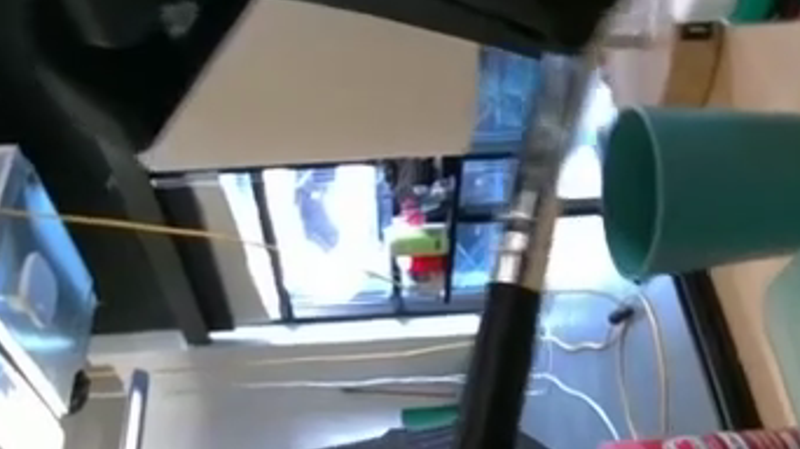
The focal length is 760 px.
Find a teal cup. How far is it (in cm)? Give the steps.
Position in the image: (728, 181)
Opposite edges: (738, 113), (738, 260)
Apparent size = 260 - 113 = 147 px
Actual size ≈ 6.8 cm
Depth = focal length * actual size / apparent size = 760 * 6.8 / 147 = 35.2 cm
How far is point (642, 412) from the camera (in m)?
3.058
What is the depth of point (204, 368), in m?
4.937
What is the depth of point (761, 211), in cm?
34.2
